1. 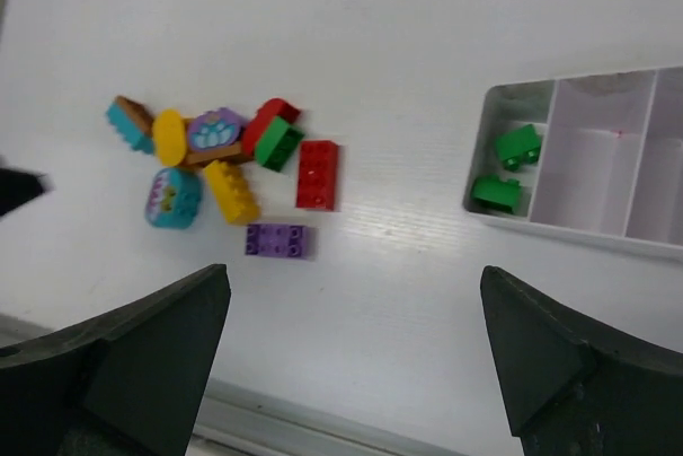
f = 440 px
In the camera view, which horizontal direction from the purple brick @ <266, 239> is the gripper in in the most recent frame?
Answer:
right
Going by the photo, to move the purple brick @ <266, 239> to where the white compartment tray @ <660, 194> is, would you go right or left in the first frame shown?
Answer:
right
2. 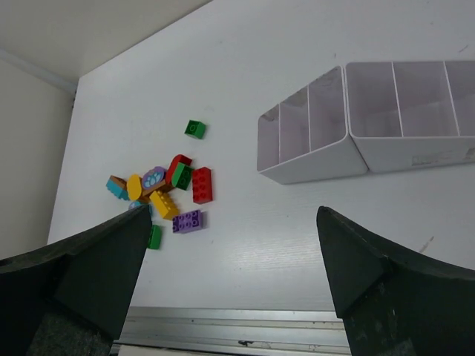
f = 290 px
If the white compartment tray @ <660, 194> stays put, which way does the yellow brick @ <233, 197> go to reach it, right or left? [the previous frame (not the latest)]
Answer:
right
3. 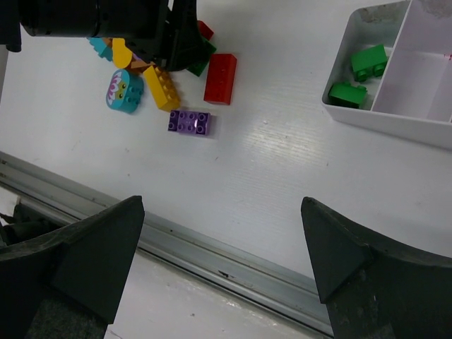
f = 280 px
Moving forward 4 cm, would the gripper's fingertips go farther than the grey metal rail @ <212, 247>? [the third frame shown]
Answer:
no
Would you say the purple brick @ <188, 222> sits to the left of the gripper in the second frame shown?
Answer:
yes
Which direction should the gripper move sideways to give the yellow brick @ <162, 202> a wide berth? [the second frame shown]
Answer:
right
